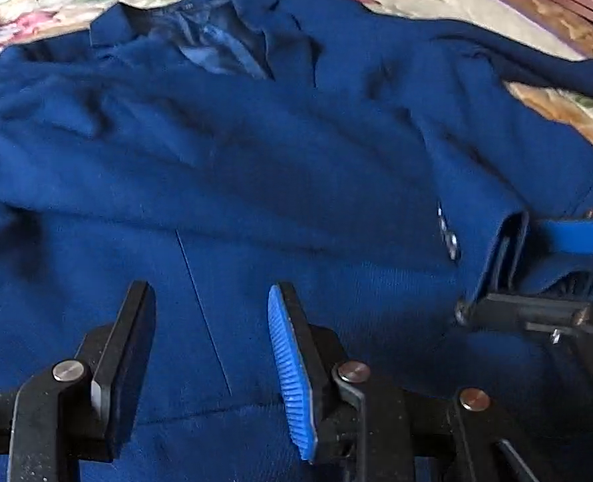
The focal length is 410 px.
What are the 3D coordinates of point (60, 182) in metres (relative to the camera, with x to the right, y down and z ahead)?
(-0.110, -0.026, 0.168)

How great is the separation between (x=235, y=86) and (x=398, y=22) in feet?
0.692

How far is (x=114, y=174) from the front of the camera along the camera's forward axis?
17.9 cm

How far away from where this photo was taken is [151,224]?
0.567ft

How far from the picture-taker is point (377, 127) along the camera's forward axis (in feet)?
0.811

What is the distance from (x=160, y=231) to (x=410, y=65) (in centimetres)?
25.1

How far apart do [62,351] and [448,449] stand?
12.6cm

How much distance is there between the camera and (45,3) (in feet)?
1.526

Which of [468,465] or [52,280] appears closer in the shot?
[468,465]

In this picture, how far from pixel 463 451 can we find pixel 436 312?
3.78 inches

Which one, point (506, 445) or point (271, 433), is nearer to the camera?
point (506, 445)

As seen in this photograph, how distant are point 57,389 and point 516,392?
0.145 m

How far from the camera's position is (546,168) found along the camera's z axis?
0.785 feet

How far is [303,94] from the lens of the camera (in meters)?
0.267

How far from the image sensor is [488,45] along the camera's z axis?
34.7cm

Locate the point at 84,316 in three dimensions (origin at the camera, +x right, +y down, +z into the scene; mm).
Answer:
(-79, 31, 140)

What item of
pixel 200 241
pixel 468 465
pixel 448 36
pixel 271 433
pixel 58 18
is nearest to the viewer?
pixel 468 465

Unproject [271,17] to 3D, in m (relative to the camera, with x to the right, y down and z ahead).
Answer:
(-0.018, -0.226, 0.375)

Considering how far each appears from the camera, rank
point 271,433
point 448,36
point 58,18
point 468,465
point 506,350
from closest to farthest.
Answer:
point 468,465, point 271,433, point 506,350, point 448,36, point 58,18

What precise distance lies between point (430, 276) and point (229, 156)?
0.115 meters

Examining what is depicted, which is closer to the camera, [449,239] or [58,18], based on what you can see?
[449,239]

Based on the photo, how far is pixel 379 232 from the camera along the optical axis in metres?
0.180

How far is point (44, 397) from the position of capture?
6.2 cm
